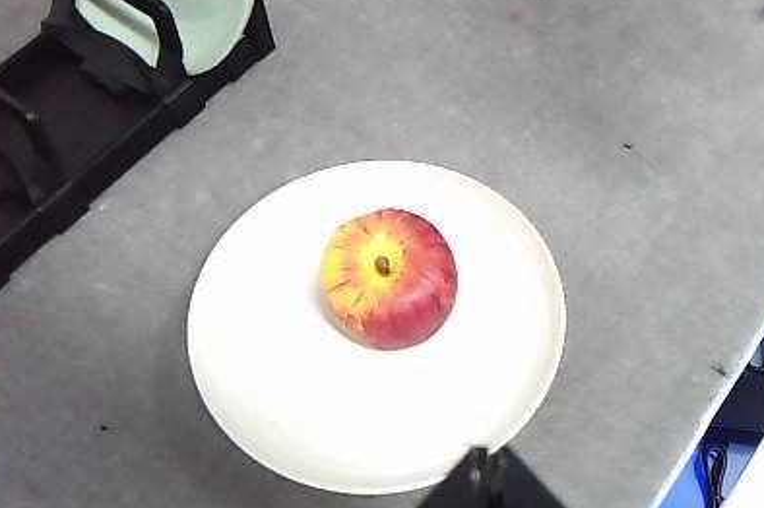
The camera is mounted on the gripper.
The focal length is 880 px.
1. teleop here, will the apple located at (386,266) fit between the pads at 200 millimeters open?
yes
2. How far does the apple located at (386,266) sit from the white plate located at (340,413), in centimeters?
Around 8.1 centimeters.
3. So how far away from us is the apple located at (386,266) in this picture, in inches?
18.2 inches or so.
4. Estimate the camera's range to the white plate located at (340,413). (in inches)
The white plate located at (340,413) sits about 18.2 inches away.
